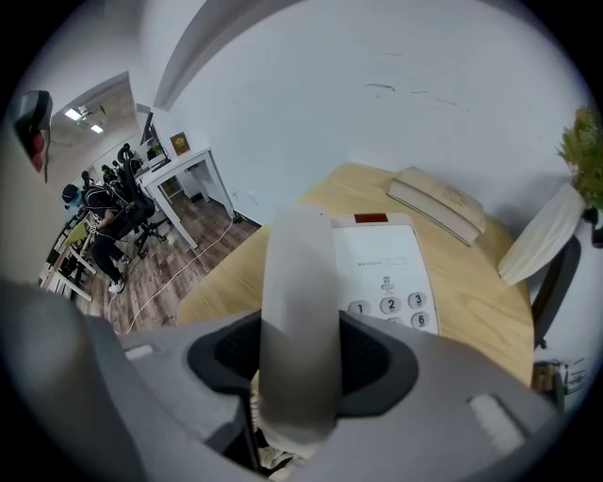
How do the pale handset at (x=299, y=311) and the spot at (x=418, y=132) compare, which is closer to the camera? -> Closer: the pale handset at (x=299, y=311)
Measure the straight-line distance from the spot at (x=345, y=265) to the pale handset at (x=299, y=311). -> The distance is about 0.068 metres.
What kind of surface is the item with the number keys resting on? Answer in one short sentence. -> It is resting on a light wooden tabletop.
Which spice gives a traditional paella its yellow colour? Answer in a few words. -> Saffron
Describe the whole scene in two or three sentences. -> A gripper holds a pale telephone handset in front of a white phone base on a light wooden table, with a book and a ribbed white vase-like object holding greenery nearby. Behind the table is a white wall with a few dark scuffs. To the left, a room with a wood-look floor holds a white desk, a black office chair and a seated person in dark clothes.
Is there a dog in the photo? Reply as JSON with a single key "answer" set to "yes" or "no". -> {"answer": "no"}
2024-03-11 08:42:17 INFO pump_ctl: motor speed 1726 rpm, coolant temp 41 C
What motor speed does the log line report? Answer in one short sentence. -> The log line reports a motor speed of 1726 rpm.
